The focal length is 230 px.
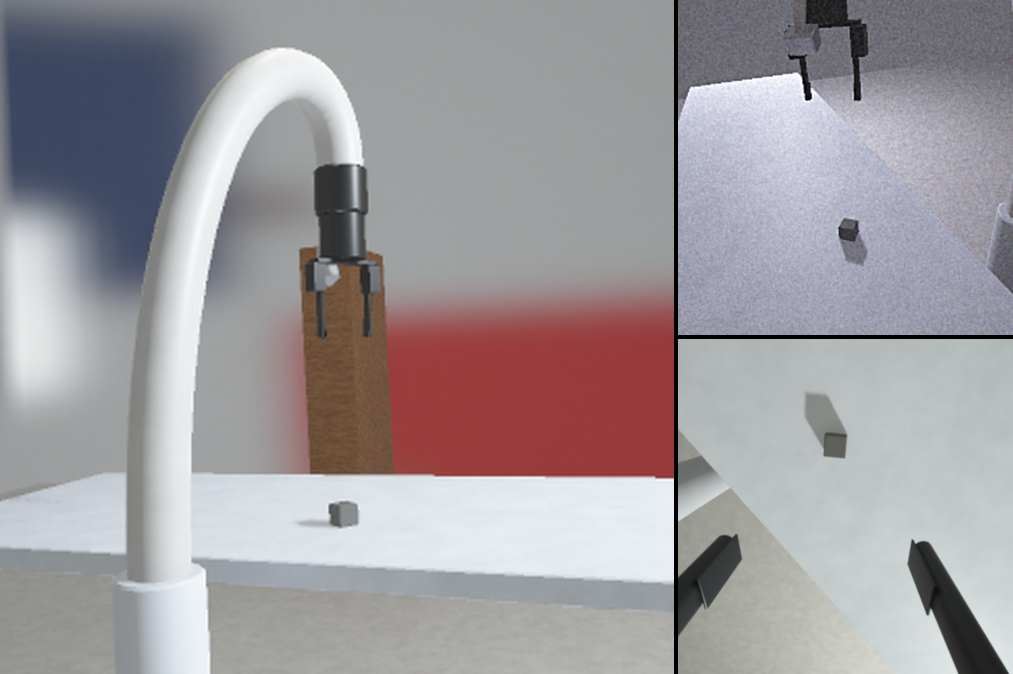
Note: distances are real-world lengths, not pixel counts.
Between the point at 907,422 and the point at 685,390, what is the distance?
0.949 ft

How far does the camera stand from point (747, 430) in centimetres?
31.0

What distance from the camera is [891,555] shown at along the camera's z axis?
1.257 ft

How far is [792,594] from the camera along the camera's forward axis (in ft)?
4.983

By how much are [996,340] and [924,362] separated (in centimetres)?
8.2

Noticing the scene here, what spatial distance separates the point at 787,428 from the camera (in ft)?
1.009

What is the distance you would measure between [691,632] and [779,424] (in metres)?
2.033

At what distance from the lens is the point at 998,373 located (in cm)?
27.5

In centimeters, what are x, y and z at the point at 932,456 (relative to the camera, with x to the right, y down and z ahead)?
(12.1, -6.9, 31.6)

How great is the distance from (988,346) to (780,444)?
281 millimetres

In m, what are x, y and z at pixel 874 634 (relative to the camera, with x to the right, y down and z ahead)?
(0.058, 0.258, 0.459)

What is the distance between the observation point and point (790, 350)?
273 mm

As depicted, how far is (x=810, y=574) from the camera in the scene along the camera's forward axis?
40.4 cm

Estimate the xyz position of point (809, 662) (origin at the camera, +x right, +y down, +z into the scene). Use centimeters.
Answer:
(-28.4, 122.3, 179.0)

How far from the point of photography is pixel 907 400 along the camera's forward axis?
0.950 ft

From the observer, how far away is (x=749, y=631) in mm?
1673
